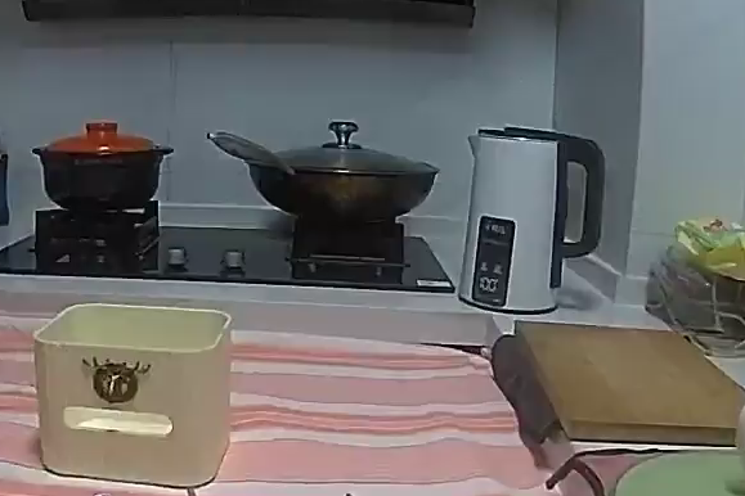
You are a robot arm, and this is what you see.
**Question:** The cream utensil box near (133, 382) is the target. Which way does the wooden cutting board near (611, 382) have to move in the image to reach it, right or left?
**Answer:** Left

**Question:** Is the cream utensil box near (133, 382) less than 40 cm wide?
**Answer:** Yep

